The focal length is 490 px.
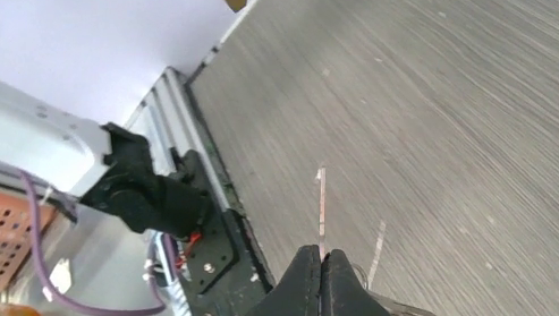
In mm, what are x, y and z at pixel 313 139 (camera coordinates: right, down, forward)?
(37, -18, 513)

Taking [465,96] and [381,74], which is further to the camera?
[381,74]

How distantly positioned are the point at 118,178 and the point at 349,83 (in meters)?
0.247

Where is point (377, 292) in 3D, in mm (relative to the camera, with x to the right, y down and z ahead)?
(80, 110, 388)

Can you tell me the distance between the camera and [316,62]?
556mm

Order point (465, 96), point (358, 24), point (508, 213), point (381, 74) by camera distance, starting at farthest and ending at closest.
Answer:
point (358, 24)
point (381, 74)
point (465, 96)
point (508, 213)

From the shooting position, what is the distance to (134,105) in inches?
33.40

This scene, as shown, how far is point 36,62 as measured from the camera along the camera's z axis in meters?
0.750

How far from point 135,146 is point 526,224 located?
386mm

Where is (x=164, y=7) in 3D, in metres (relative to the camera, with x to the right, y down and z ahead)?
(-0.166, -0.221, 0.764)

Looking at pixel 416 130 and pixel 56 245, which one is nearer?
pixel 416 130

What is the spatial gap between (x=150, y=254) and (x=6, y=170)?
33.7 centimetres

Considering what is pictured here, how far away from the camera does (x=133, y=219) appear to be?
517 mm

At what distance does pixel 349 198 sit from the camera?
447mm

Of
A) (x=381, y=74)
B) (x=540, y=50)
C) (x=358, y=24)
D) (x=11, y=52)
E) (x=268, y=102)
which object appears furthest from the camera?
(x=11, y=52)

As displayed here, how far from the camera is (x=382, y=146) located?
1.448ft

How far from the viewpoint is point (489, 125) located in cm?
37.2

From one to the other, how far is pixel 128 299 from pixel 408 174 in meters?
0.427

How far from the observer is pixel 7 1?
2.261 feet

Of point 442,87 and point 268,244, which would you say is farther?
point 268,244

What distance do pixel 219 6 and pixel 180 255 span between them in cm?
40.7

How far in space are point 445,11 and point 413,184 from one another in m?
0.168

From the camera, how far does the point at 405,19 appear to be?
0.481m
